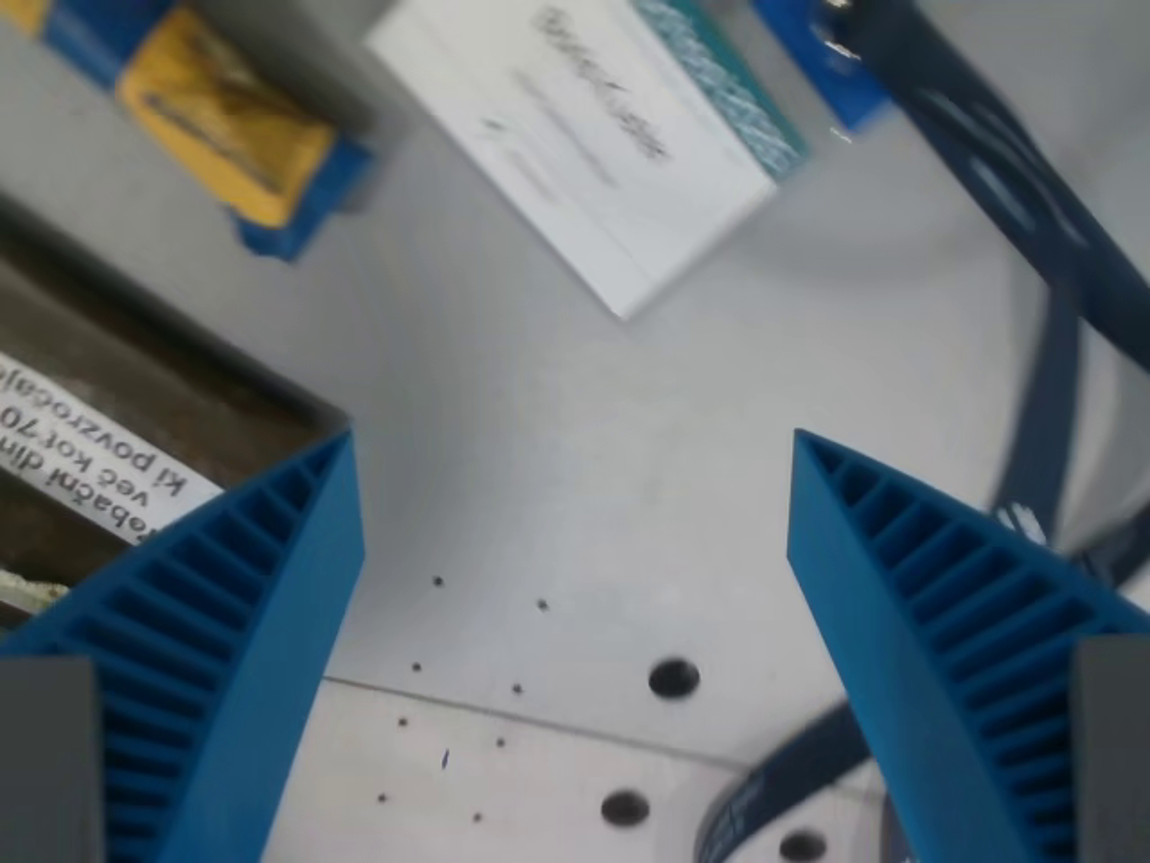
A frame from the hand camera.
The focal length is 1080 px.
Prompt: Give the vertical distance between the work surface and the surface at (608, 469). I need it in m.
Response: 0.000 m

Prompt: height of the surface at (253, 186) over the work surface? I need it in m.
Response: 0.031 m

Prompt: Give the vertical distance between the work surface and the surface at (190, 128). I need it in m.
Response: 0.032 m

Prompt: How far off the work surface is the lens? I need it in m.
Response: 0.308 m

